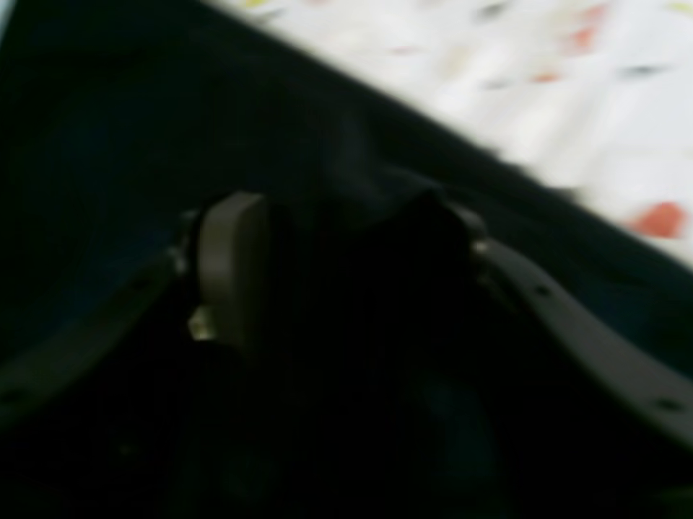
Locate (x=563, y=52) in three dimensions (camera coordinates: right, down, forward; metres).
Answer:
(0.065, -0.062, 0.120)

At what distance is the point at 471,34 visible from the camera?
126mm

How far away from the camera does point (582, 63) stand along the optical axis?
0.389 ft

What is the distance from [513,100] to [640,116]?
0.035 m

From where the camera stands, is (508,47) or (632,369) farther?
(508,47)

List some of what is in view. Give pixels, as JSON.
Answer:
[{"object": "t-shirt", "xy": [115, 144]}]

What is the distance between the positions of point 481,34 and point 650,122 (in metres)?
0.056

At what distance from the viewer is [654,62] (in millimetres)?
113

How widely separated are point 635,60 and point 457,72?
0.050m

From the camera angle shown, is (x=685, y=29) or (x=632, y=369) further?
(x=685, y=29)

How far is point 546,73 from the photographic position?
122 mm

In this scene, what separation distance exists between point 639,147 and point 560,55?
0.036 metres

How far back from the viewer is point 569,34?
11.9cm

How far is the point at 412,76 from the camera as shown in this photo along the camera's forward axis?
134 mm

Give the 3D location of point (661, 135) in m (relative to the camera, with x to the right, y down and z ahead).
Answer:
(0.091, -0.036, 0.116)

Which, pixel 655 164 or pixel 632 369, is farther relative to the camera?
pixel 655 164

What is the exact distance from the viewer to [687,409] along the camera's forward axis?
0.169ft

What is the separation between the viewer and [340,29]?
0.142m
